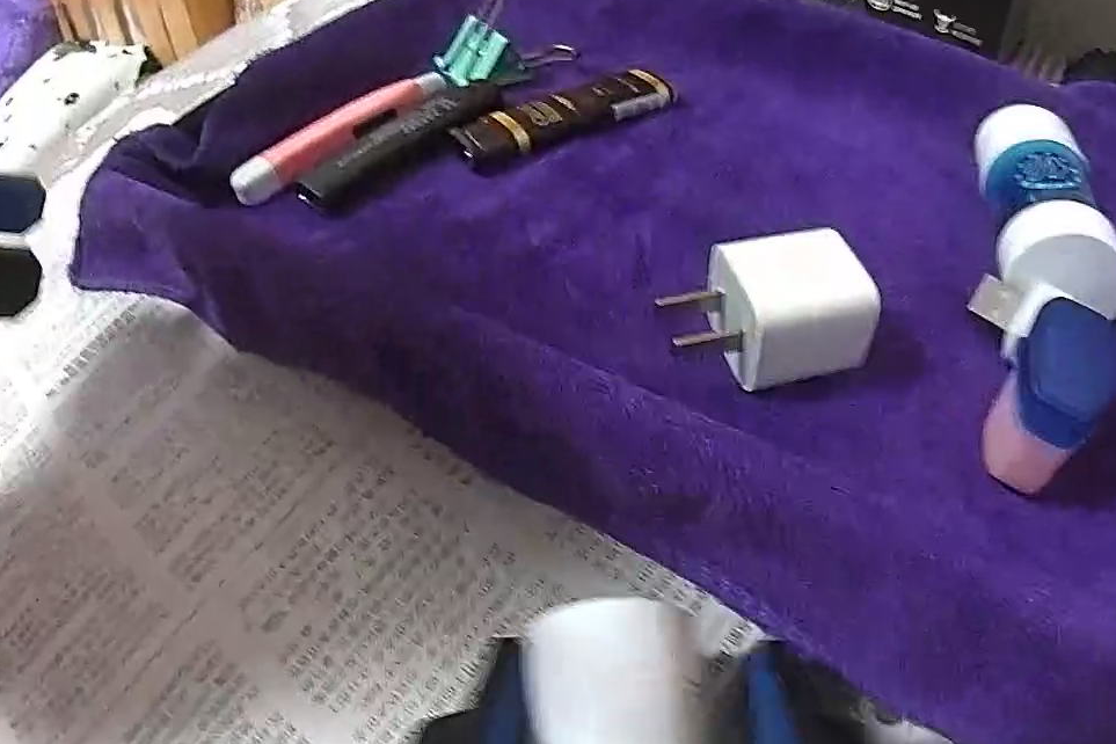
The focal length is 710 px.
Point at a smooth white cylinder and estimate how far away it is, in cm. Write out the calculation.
Location: (611, 670)
Endpoints: (531, 718), (700, 704)
Size in pixels = √((700 − 531)² + (718 − 704)²) = 170 px
Physical size ≈ 2.6 cm
Depth = focal length × physical size ÷ size in pixels = 710 × 2.6 ÷ 170 = 10.9 cm
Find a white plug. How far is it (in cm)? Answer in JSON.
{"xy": [790, 304], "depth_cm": 13.8}
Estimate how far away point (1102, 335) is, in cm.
12.4
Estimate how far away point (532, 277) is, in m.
0.18
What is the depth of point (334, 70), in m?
0.23
